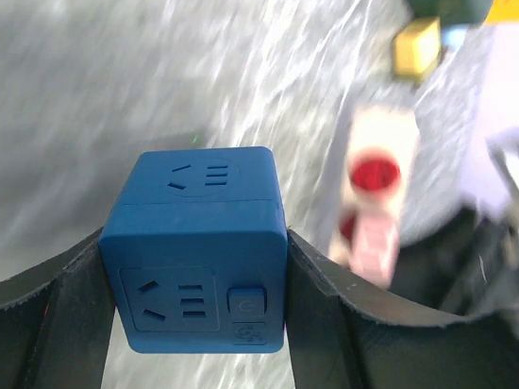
The estimated width of the blue cube plug is 0.057 metres.
The depth of the blue cube plug is 0.110 metres.
